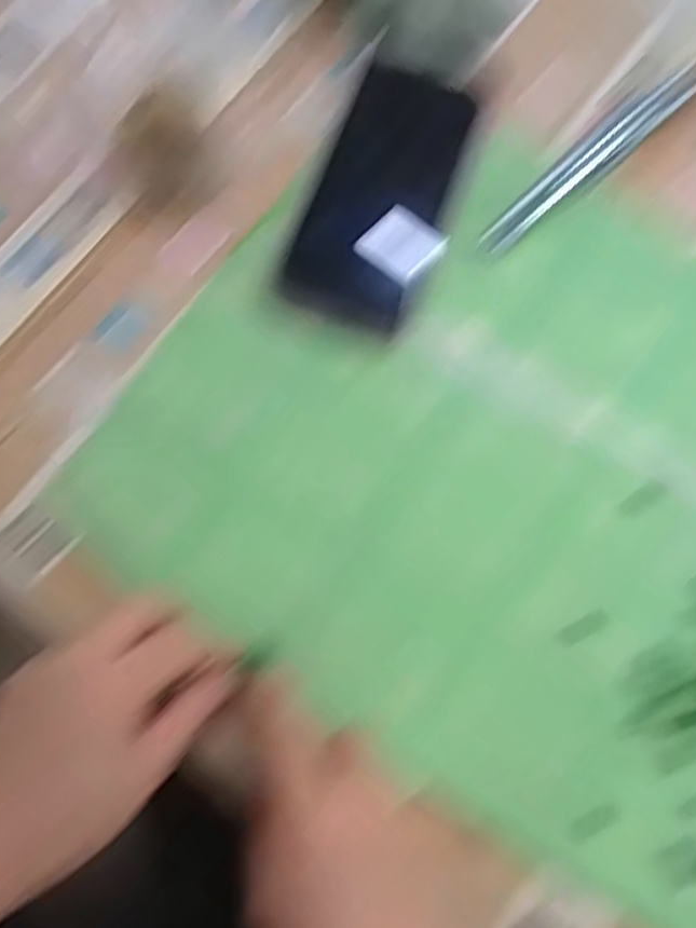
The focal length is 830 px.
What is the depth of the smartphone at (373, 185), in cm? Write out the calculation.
Opposite edges: (435, 77), (331, 319)
True span across the line of sight ≈ 13.5 cm
Span in pixels = √((435 − 331)² + (319 − 77)²) = 263 px
Distance = focal length × true span ÷ span in pixels = 830 × 13.5 ÷ 263 = 42.6 cm
